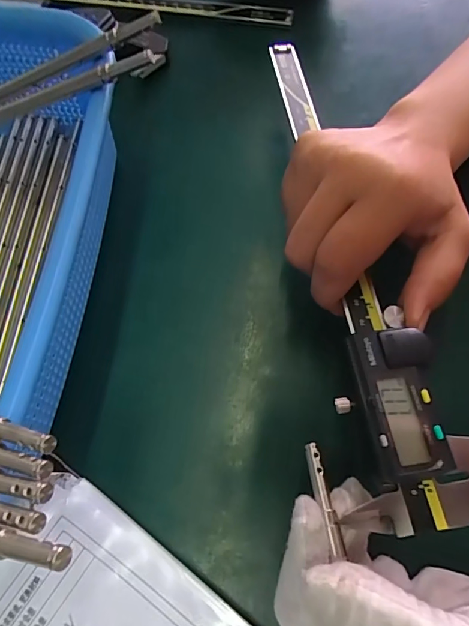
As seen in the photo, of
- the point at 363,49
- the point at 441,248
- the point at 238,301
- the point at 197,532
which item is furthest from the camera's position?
the point at 363,49

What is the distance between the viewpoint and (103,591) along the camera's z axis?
190 millimetres

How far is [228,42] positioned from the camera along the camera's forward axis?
12.99 inches

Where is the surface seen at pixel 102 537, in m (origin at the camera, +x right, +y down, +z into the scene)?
(-0.062, 0.107, 0.197)

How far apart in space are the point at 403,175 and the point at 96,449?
19.6 centimetres

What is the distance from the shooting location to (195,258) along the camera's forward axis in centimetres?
26.4

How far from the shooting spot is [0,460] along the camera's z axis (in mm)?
139

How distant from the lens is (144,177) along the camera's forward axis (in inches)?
11.40

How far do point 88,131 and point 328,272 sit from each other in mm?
149

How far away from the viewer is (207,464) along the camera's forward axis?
215mm

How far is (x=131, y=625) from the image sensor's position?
185mm

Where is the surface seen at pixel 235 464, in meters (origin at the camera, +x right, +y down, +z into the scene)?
(0.001, 0.079, 0.214)

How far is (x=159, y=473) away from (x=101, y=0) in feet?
1.189

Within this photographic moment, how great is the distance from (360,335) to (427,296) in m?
0.036

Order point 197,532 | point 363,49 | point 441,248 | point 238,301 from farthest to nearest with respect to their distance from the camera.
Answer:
point 363,49
point 238,301
point 197,532
point 441,248

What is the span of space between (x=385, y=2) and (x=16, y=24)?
0.935 feet

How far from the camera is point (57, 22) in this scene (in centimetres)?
23.8

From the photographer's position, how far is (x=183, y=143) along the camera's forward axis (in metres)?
0.304

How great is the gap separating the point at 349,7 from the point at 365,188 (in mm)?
268

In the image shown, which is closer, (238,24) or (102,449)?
(102,449)

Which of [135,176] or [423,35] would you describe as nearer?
[135,176]

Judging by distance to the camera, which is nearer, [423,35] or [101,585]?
[101,585]

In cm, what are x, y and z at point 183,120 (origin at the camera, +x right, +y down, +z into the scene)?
(-3.6, -14.1, 30.9)
